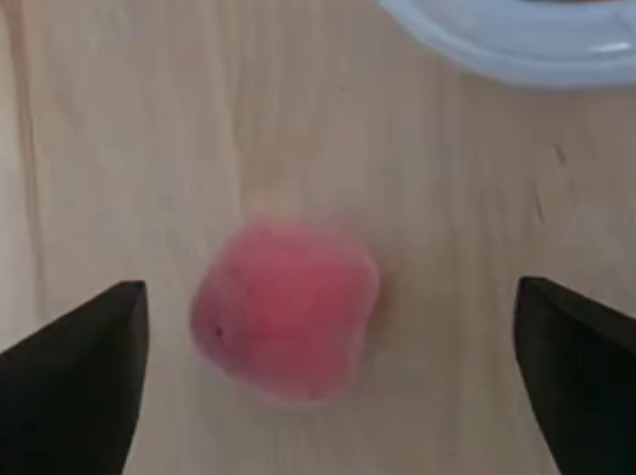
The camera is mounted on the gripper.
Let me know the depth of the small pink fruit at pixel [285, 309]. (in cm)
10.7
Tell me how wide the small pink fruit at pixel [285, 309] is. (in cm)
2.8
